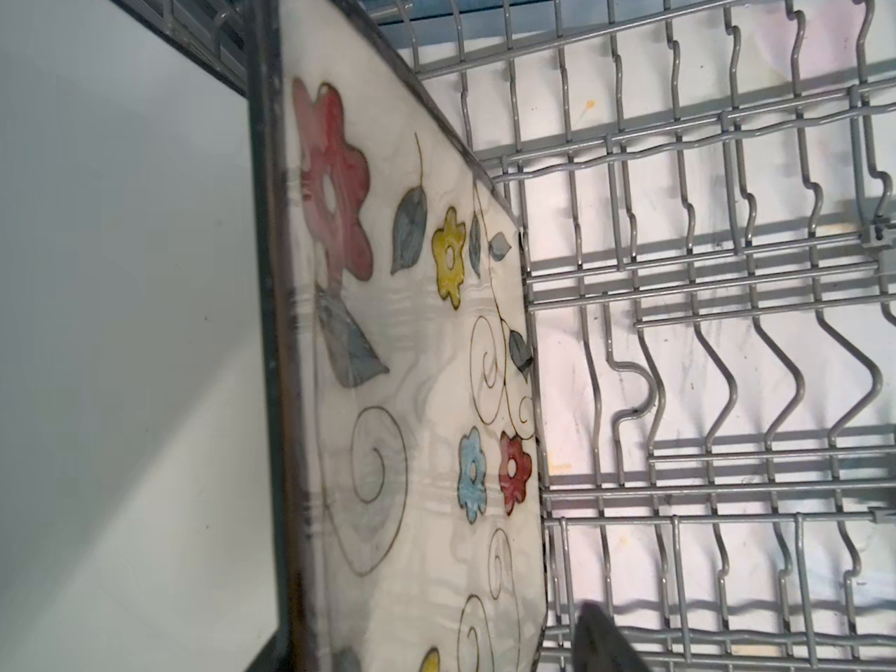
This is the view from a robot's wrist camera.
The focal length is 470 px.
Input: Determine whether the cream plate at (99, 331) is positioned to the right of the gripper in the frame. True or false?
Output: false
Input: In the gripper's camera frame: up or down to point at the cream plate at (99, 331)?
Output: up
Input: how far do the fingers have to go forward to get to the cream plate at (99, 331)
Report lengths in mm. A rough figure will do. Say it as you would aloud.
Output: fifty-one millimetres
